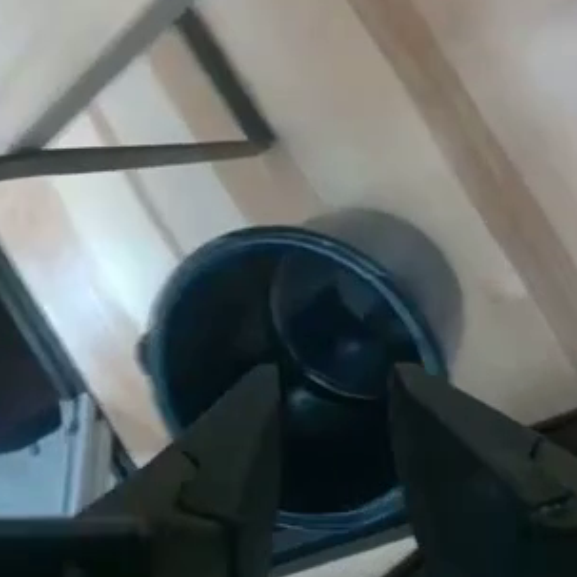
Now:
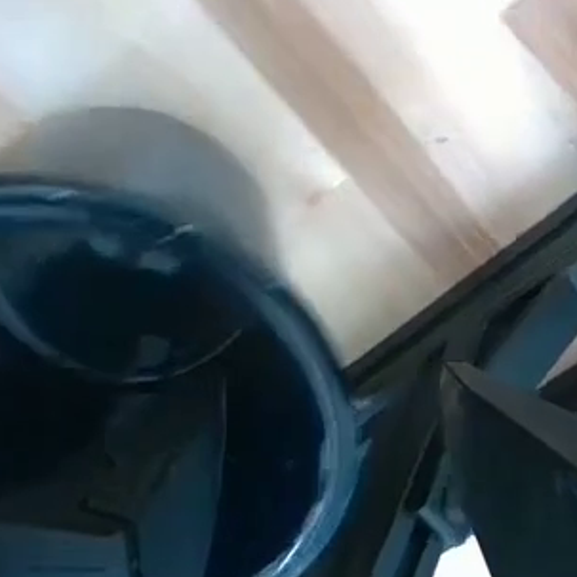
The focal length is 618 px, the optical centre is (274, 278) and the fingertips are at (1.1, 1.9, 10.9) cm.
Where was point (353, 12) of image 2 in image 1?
[552, 184]
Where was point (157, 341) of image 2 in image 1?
[358, 367]
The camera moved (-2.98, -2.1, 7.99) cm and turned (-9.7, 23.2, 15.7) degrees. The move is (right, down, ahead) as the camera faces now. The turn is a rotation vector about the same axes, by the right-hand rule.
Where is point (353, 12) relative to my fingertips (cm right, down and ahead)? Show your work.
Same point in image 1: (552, 184)
Lens distortion: small
Corrected for the turn = (552, 184) rotated by (9.7, -23.2, -15.7) degrees = (246, 49)
Disparity in x = 246 − 353 = -107 px
Pixels from centre = 246 − 274 = -28 px
Depth = (focal length × move right − pixels from centre × move ahead) / disparity = (618 × (-2.98) − (-28) × 7.99) / (-107) = (-1841.64 − (-223.72)) / (-107) = -1617.92 / (-107) = 15.1 cm
Right of the camera = (x − centre x) × depth / focal length = (353 − 274) × 15.1 / 618 = 1.9 cm
Down from the camera = (y − centre y) × depth / focal length = (12 − 278) × 15.1 / 618 = -6.5 cm
From the fingertips = (right, down, depth) − fingertips = (1.9, -6.5, 15.1) − (1.1, 1.9, 10.9) = (0.8, -8.4, 4.2) cm
Is that point where the fingertips would close? no
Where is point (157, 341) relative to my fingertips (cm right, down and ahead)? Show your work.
Same point in image 1: (358, 367)
Lens distortion: small
Corrected for the turn = (358, 367) rotated by (9.7, -23.2, -15.7) degrees = (113, 271)
Disparity in y = 271 − 341 = -70 px
Pixels from centre = 271 − 278 = -7 px
Depth = (focal length × move down − pixels from centre × move ahead) / disparity = (618 × (-2.1) − (-7) × 7.99) / (-70) = (-1297.8 − (-55.93)) / (-70) = -1241.87 / (-70) = 17.7 cm
Right of the camera = (x − centre x) × depth / focal length = (157 − 274) × 17.7 / 618 = -3.4 cm
Down from the camera = (y − centre y) × depth / focal length = (341 − 278) × 17.7 / 618 = 1.8 cm
From the fingertips = (right, down, depth) − fingertips = (-3.4, 1.8, 17.7) − (1.1, 1.9, 10.9) = (-4.5, -0.1, 6.8) cm
Is that point where the fingertips would close? no
